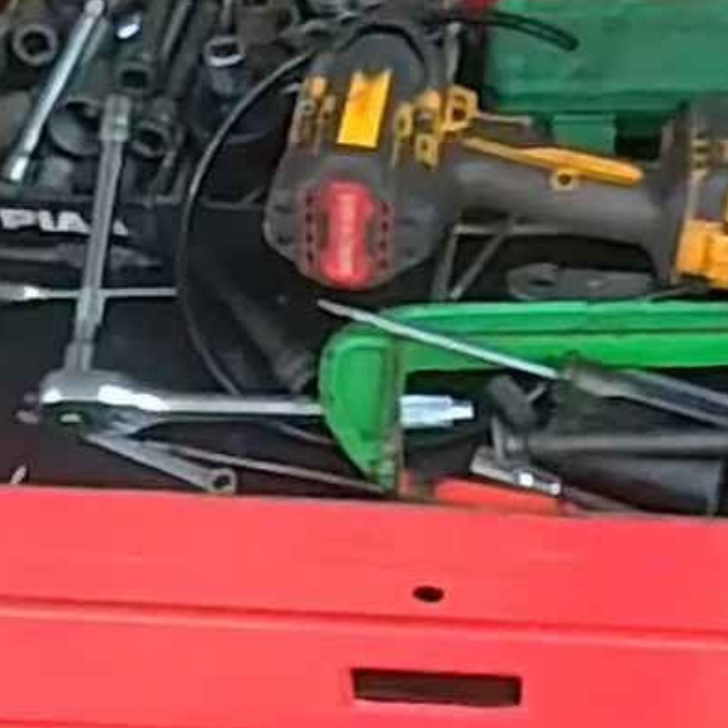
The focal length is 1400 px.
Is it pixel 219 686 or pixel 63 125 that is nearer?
pixel 219 686

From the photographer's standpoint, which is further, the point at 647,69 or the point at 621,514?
the point at 647,69

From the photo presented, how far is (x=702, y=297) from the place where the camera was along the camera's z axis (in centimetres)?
68.2

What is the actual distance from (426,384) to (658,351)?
110 millimetres

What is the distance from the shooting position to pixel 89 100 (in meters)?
0.800

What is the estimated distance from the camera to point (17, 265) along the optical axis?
2.507ft

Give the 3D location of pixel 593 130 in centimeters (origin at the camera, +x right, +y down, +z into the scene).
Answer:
(13.2, -13.4, 78.9)

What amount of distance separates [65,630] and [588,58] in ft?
1.332

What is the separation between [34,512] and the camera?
26.48 inches

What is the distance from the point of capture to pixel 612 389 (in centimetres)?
63.1

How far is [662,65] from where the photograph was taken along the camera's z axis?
0.763 m

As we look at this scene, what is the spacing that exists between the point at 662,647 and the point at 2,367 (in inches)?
13.62

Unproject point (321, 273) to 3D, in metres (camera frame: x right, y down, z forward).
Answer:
(-0.019, -0.043, 0.664)

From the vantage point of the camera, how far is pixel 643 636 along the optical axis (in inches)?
25.63

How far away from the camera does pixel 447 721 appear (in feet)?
2.318

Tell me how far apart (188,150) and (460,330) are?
0.663 feet

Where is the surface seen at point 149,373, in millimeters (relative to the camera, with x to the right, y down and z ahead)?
(-112, 4, 766)

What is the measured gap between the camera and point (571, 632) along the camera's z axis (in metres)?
0.648

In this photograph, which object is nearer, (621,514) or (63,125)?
(621,514)

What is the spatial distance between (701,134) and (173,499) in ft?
0.985

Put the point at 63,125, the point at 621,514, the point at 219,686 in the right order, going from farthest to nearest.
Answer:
1. the point at 63,125
2. the point at 219,686
3. the point at 621,514

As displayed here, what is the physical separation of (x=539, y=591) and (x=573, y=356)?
0.350 feet

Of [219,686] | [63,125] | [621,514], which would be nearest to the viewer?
[621,514]
